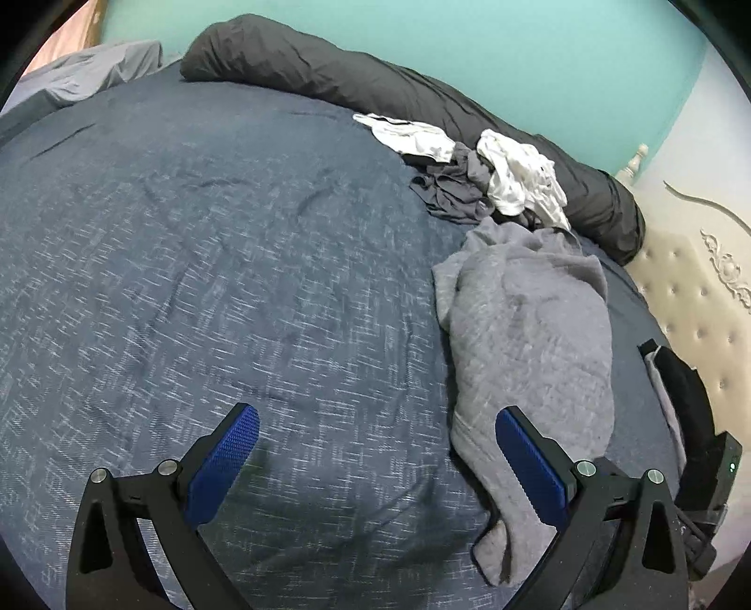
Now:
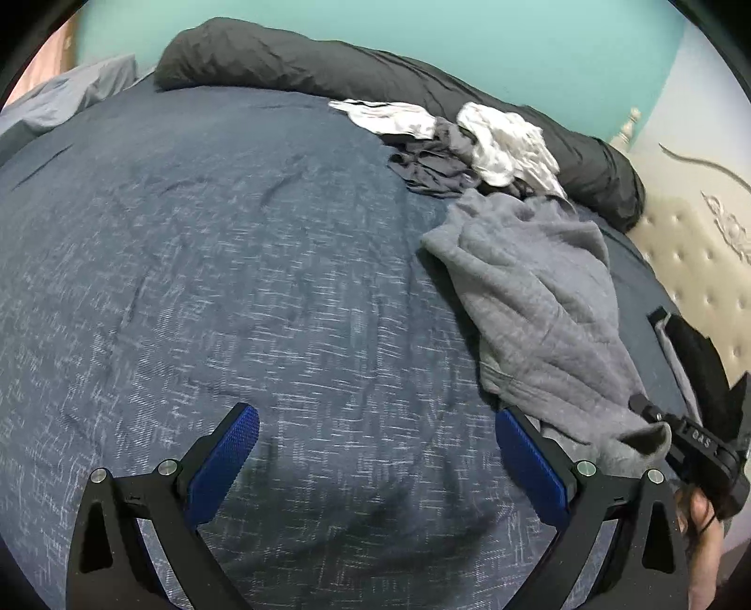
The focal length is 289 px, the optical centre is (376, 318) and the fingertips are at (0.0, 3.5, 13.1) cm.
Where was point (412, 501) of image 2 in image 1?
[435, 501]
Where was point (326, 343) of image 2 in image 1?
[364, 355]
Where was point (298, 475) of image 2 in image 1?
[337, 475]
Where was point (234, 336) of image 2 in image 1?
[278, 342]
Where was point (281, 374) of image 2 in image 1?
[324, 381]
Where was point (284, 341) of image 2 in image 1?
[326, 351]
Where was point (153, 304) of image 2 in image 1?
[194, 302]
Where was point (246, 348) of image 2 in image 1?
[290, 354]
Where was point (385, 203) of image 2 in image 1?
[410, 225]
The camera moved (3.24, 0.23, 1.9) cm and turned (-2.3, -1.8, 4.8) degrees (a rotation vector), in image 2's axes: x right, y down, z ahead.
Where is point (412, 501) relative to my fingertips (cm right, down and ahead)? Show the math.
Same point in image 1: (435, 501)
Lens distortion: too large to triangulate
Estimated depth ≈ 14.7 cm
Right of the camera ≈ 2.1 cm
Down from the camera ≈ 11.0 cm
From the fingertips = (right, down, depth) - fingertips = (2.1, 11.0, 14.7) - (0.0, 3.5, 13.1) = (2.1, 7.5, 1.6) cm
Between the fingers? no
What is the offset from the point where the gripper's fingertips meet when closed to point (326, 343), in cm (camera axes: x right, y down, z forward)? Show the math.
Same point in image 1: (364, 355)
Lens distortion: small
Without the rotation = (364, 355) rotated by (2.3, 1.8, -4.8) degrees = (376, 344)
Disparity in x = 376 - 326 = 50 px
Pixels from centre = 376 - 376 = 0 px
Depth = (focal length · move right - pixels from centre · move ahead) / disparity = (289 · 3.24 - 0 · 1.9) / 50 = (936.36 - 0) / 50 = 936.36 / 50 = 18.7 cm
Right of the camera = (x - centre x) · depth / focal length = (326 - 376) · 18.7 / 289 = -3.2 cm
Down from the camera = (y - centre y) · depth / focal length = (343 - 318) · 18.7 / 289 = 1.6 cm
From the fingertips = (right, down, depth) - fingertips = (-3.2, 1.6, 18.7) - (0.0, 3.5, 13.1) = (-3.2, -1.9, 5.6) cm
Between the fingers? no
